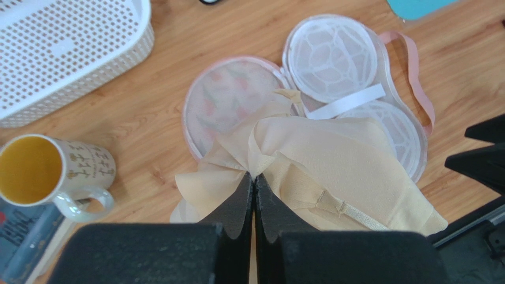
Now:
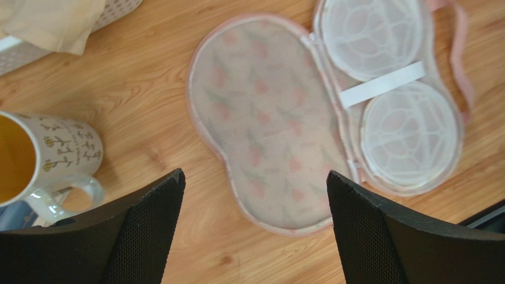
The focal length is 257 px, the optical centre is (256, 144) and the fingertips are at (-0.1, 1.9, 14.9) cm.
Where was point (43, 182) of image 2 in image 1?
[67, 187]
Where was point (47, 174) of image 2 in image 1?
[70, 181]
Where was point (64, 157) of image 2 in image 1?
[83, 169]
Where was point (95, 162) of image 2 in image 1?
[108, 178]
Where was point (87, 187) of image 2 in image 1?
[101, 197]
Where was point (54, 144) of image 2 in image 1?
[76, 159]
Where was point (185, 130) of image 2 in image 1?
[181, 151]
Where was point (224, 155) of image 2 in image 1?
[211, 170]
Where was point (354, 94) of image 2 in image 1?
[321, 114]
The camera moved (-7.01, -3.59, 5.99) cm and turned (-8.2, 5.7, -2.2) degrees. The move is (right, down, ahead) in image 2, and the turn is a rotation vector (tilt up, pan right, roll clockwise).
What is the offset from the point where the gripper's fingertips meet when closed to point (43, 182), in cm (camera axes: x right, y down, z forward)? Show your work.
In image 1: (67, 187)
Lens distortion: small
With the camera's turn undone = (67, 187) rotated by (8.2, -5.7, 2.2) degrees = (26, 144)
Shift in y = 144 - 182 = -38 px
Pixels from centre = 144 - 144 = 0 px
Depth = (focal length * move down - pixels from centre * move ahead) / shift = (257 * (-3.59) - 0 * 5.99) / (-38) = (-922.63 - 0) / (-38) = -922.63 / (-38) = 24.3 cm
Right of the camera: about -20.4 cm
Down from the camera: about 3.6 cm
From the fingertips = (right, down, depth) - fingertips = (-20.4, 3.6, 24.3) - (-0.1, 1.9, 14.9) = (-20.3, 1.7, 9.4) cm
Between the fingers? no
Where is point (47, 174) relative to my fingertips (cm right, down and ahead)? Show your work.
In image 1: (70, 181)
Lens distortion: small
With the camera's turn undone = (70, 181) rotated by (8.2, -5.7, 2.2) degrees = (29, 137)
Shift in y = 137 - 174 = -37 px
Pixels from centre = 137 - 144 = -7 px
Depth = (focal length * move down - pixels from centre * move ahead) / shift = (257 * (-3.59) - (-7) * 5.99) / (-37) = (-922.63 - (-41.93)) / (-37) = -880.7 / (-37) = 23.8 cm
Right of the camera: about -19.6 cm
Down from the camera: about 2.8 cm
From the fingertips = (right, down, depth) - fingertips = (-19.6, 2.8, 23.8) - (-0.1, 1.9, 14.9) = (-19.5, 0.9, 8.9) cm
Between the fingers? no
